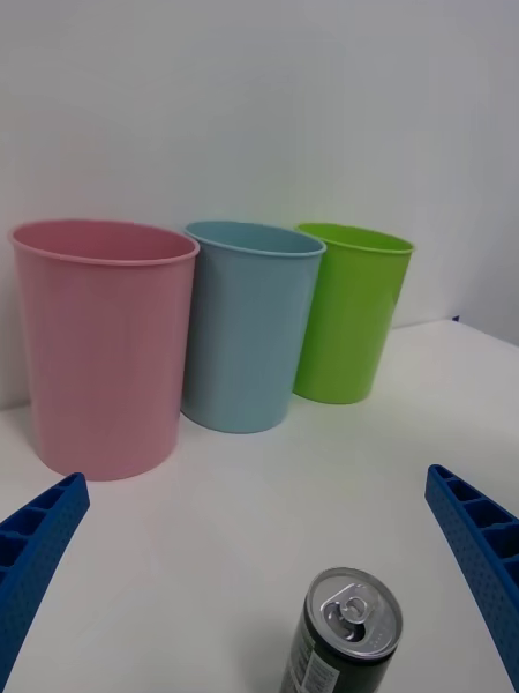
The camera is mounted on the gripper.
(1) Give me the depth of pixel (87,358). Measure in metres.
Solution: 0.384 metres
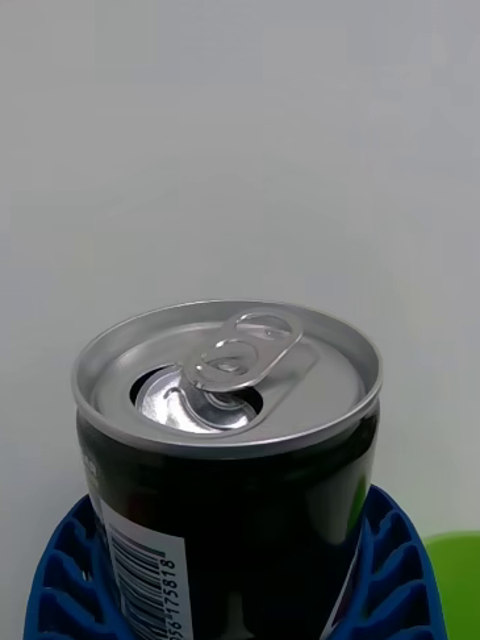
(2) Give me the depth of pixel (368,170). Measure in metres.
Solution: 0.236 metres
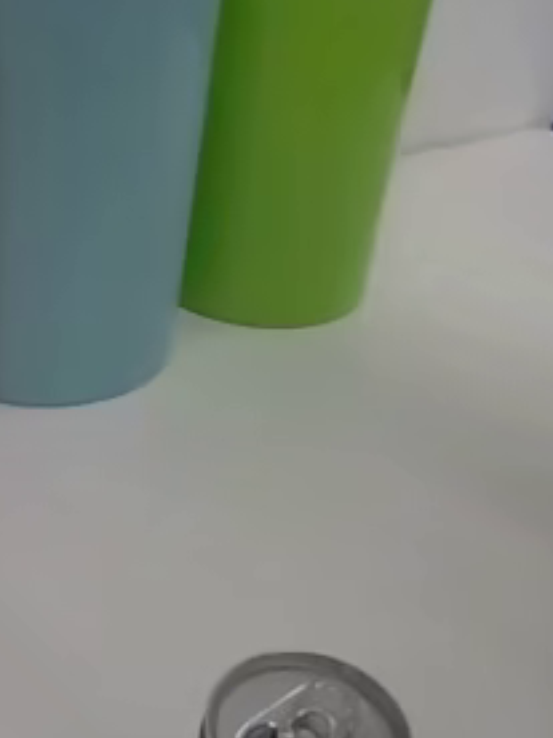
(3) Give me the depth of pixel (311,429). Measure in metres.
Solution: 0.558 metres
